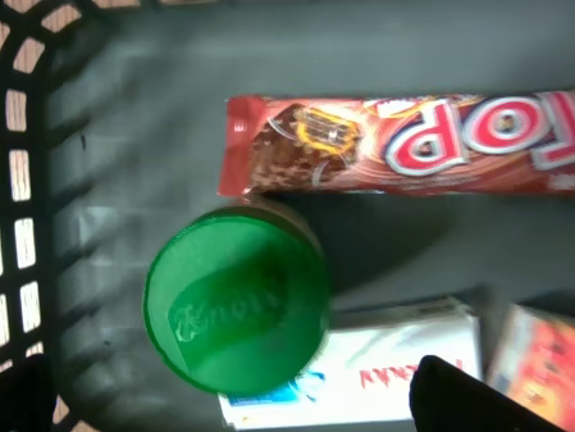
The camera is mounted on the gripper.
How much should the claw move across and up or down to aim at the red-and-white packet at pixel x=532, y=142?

Approximately 12.8 cm right and 2.9 cm up.

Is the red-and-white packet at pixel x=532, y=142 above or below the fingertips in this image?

In the image, the red-and-white packet at pixel x=532, y=142 is above the fingertips.

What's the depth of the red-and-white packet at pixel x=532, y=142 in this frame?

Approximately 17.4 cm.

